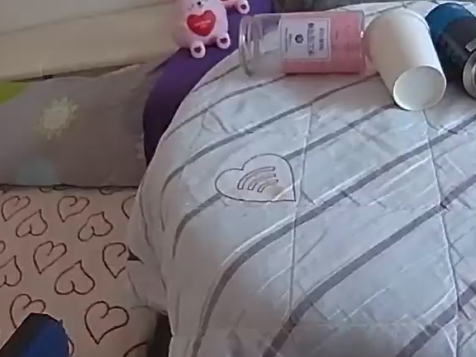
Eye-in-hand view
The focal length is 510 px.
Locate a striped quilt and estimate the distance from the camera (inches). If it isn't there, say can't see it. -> column 411, row 223, 14 inches
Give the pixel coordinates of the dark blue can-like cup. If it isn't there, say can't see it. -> column 473, row 49
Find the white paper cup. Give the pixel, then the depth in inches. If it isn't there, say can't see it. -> column 406, row 58, 18 inches
